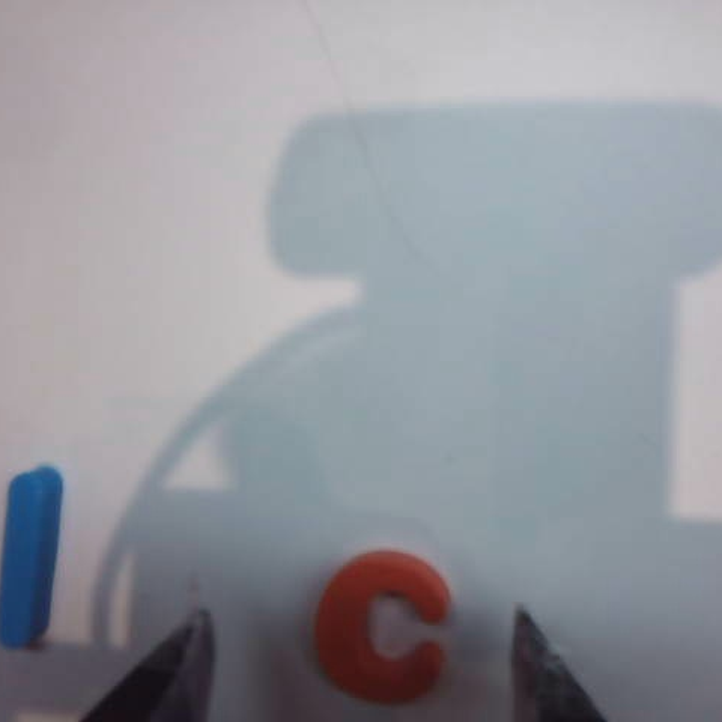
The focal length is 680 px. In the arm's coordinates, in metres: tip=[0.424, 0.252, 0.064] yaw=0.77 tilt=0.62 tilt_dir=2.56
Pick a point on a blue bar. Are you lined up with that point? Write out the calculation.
Blue bar: at (32, 525)
Where the gripper would land if lowered straight down: (388, 588)
Offset right in the image ≈ -0.062 m
Offset up in the image ≈ 0.008 m
Image right, in the arm's axes = (cos(yaw), sin(yaw)) = (cos(0.77), sin(0.77)) = (0.718, 0.696)
Image up, in the arm's axes = (-sin(yaw), cos(yaw)) = (-0.696, 0.718)
Move = offset right · image right + offset up · image up = -0.062 · (0.718, 0.696) + 0.008 · (-0.696, 0.718) = (-0.050, -0.037) m
Target = tip + move = (0.424, 0.252) + (-0.050, -0.037) = (0.374, 0.215) m
Length of the move = √((-0.050)² + (-0.037)²) = 0.062 m
Lined up (within 0.02 m)? 0.062 ≥ 0.02, so no
